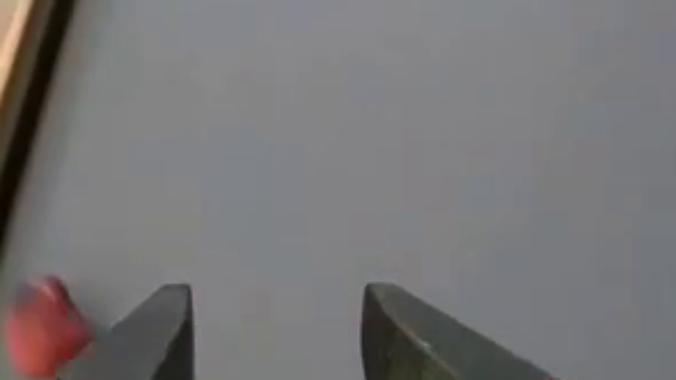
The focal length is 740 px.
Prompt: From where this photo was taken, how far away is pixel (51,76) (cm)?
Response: 40.0

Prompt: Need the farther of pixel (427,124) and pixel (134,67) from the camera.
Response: pixel (134,67)

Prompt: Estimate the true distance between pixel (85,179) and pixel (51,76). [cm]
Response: 7.6

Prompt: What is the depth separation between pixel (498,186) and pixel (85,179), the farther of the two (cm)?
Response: 6.1

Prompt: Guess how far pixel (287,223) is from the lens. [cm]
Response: 32.3

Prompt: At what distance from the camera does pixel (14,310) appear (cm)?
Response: 30.6

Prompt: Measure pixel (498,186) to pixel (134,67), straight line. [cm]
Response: 19.8

